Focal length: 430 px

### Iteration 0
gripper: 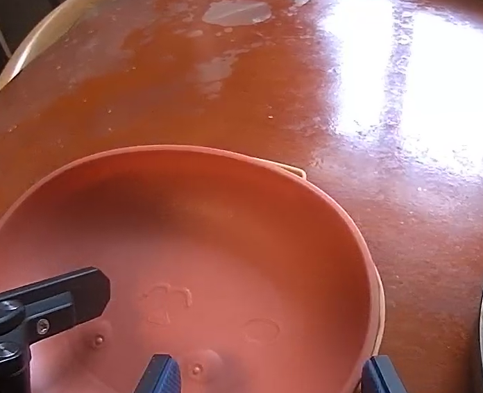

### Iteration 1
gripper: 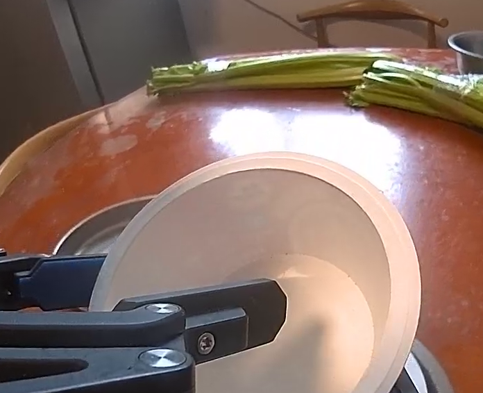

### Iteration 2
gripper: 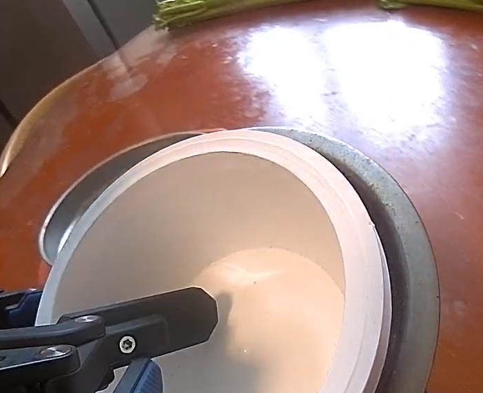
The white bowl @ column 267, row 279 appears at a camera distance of 0.140 m.
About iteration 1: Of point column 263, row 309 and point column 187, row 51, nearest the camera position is point column 263, row 309.
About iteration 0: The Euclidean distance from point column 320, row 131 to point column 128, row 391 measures 0.167 m.
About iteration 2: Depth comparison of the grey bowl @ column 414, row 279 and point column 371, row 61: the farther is point column 371, row 61.
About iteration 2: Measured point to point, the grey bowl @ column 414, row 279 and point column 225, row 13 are 0.573 m apart.
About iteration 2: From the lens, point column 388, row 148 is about 0.274 m away.
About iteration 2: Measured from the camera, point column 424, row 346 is 0.085 m away.
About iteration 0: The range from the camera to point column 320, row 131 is 0.235 m.
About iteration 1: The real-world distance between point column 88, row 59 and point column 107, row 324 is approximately 1.088 m.
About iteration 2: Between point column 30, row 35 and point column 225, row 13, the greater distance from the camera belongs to point column 30, row 35.
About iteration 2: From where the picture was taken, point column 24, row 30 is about 0.923 m away.
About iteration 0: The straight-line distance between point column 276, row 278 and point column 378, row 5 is 0.294 m.
